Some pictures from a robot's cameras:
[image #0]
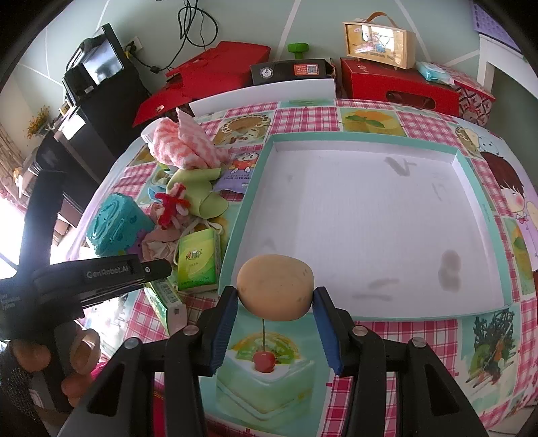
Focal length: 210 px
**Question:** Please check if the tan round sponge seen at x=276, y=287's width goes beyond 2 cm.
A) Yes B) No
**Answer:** A)

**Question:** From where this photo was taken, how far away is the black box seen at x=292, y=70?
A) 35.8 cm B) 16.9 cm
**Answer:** A)

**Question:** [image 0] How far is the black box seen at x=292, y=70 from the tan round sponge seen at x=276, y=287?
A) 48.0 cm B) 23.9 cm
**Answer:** A)

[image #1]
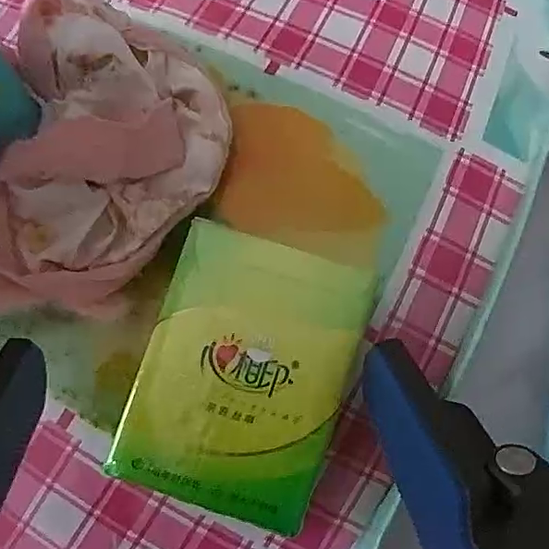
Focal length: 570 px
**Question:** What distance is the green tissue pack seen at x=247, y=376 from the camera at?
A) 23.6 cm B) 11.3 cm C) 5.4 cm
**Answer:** B)

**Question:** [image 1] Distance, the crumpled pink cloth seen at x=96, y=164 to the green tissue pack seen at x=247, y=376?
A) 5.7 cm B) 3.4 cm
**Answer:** A)

